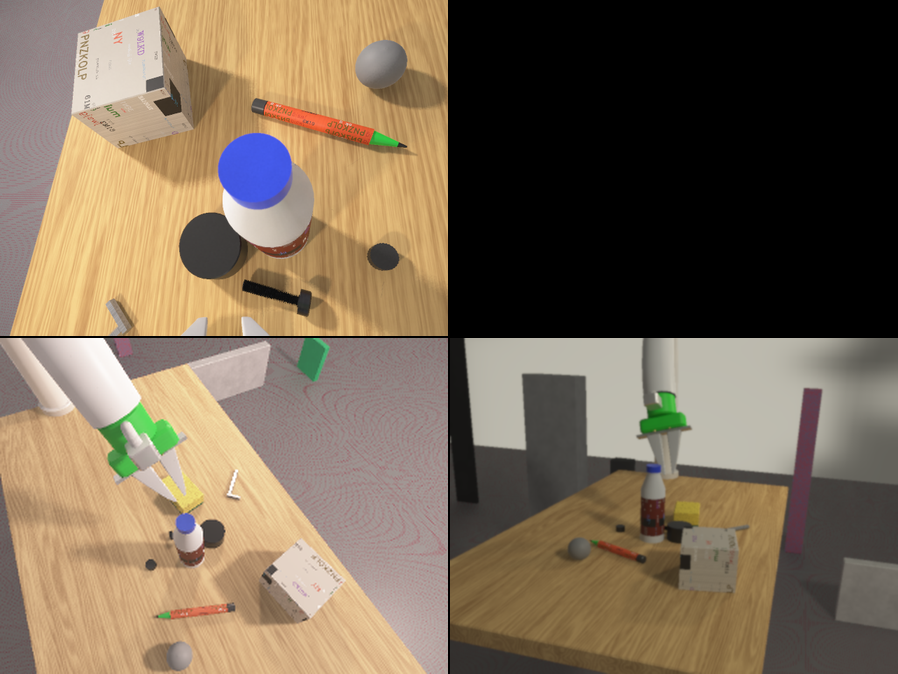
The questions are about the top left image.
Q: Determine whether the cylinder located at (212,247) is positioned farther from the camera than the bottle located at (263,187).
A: yes
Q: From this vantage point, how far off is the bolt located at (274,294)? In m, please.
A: 0.233 m
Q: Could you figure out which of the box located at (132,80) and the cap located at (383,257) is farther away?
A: the box
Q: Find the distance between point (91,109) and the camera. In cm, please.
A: 26.7 cm
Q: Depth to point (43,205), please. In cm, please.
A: 133.5 cm
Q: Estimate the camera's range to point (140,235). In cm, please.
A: 29.3 cm
